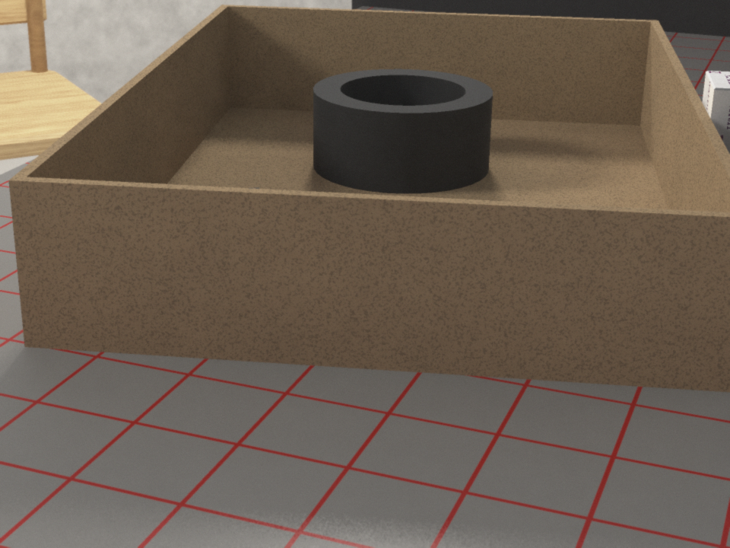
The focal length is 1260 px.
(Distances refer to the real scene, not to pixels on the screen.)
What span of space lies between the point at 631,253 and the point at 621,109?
398 millimetres

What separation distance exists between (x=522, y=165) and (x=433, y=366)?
29.0cm

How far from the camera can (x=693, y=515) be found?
428 mm

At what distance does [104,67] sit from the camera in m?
3.629

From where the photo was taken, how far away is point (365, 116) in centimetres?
71.8

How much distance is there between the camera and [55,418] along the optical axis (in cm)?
48.4

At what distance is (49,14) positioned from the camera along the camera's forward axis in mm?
3500

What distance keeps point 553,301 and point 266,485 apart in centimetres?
14.2

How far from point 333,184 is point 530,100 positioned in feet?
0.656

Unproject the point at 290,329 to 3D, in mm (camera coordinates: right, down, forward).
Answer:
(-31, 23, 524)

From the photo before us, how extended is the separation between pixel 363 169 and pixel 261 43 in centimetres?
19.6

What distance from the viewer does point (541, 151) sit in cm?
81.4

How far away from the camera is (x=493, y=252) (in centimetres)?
50.1

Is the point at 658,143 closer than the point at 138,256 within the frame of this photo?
No

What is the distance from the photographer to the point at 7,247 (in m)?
0.649

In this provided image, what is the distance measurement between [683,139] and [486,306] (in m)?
0.216

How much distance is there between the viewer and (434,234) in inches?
19.73

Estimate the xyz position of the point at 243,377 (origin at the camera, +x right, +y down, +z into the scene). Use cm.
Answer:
(-5.0, 4.3, 51.8)

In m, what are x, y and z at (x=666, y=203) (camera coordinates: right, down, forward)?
(0.172, -0.040, 0.719)

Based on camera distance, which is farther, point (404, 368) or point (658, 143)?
point (658, 143)

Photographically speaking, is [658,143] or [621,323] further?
[658,143]
